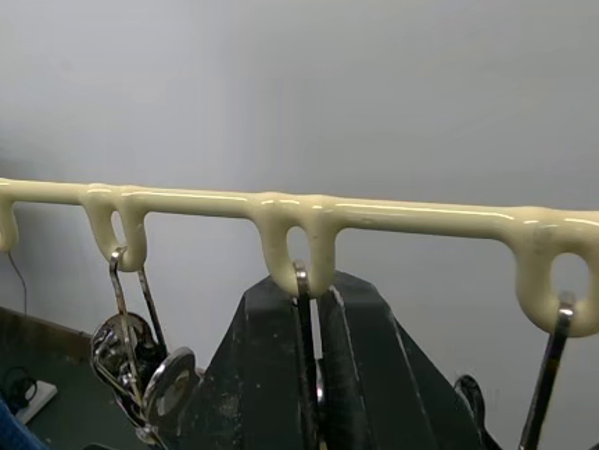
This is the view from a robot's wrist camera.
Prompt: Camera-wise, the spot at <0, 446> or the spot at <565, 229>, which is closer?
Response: the spot at <565, 229>

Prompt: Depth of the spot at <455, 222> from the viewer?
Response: about 8.7cm

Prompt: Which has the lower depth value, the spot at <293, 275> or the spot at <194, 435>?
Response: the spot at <194, 435>

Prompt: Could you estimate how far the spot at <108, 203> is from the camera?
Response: about 9.8cm

